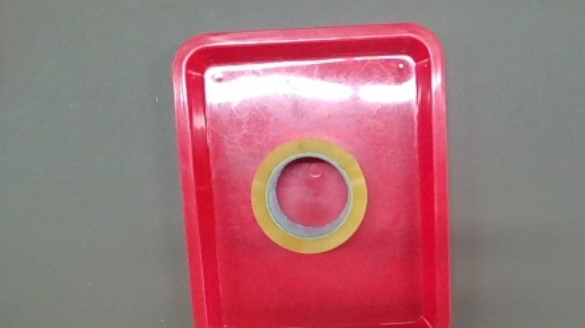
20cm wide hole, the tape at pixel (301, 238) pass or not
Return a boolean.
Answer: true
Straight-line distance, the tape at pixel (301, 238) to the glossy red tray at pixel (265, 98)? Answer in a sentence.
Answer: They're about 15.1cm apart.
